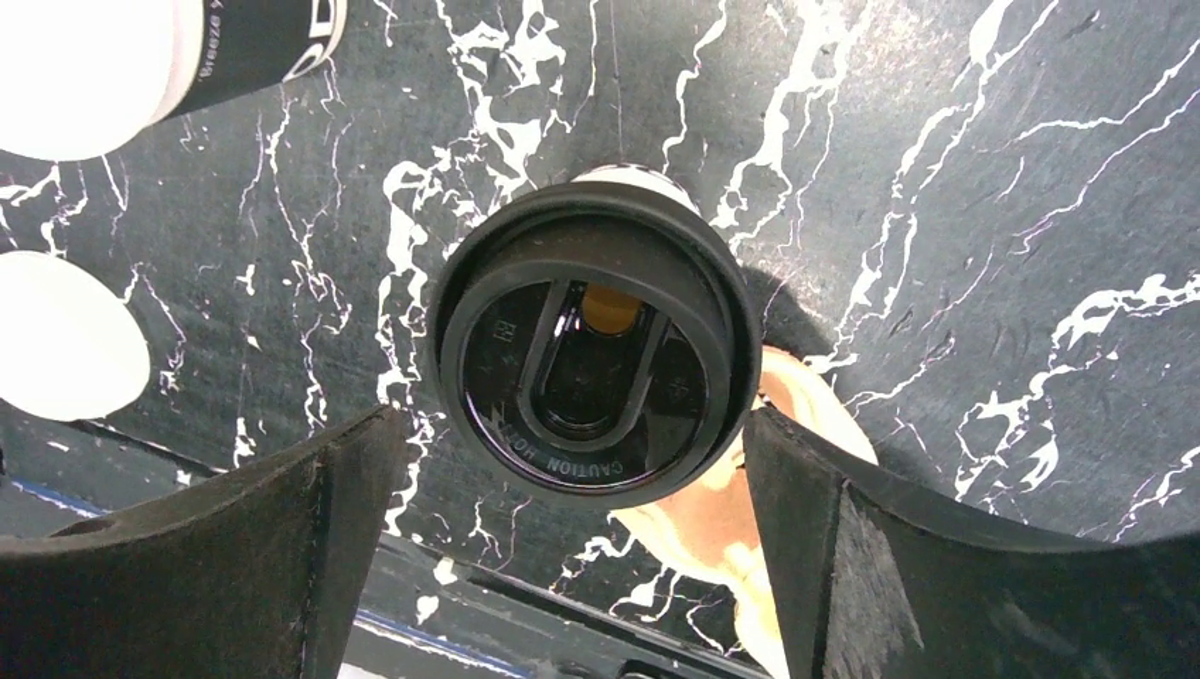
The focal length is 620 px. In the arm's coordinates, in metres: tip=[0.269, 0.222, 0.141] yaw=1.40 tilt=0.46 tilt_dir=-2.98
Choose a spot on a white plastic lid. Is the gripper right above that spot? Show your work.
White plastic lid: pixel (72, 343)
Going straight down, the gripper lands at: (572, 407)
Error right in the image ≈ -0.277 m
Error up in the image ≈ -0.049 m, after correcting for the viewing angle (in raw pixels, the point is above the landing spot)
Image right, in the arm's axes = (cos(yaw), sin(yaw)) = (cos(1.40), sin(1.40)) = (0.170, 0.985)
Image up, in the arm's axes = (-sin(yaw), cos(yaw)) = (-0.985, 0.170)
Move = error right × image right + error up × image up = -0.277 × (0.170, 0.985) + (-0.049) × (-0.985, 0.170) = (0.001, -0.281) m
Target = tip + move = (0.269, 0.222) + (0.001, -0.281) = (0.270, -0.059) m
Distance to move = √(0.001² + (-0.281)²) = 0.281 m
Lined up (within 0.02 m)? 0.281 ≥ 0.02, so no
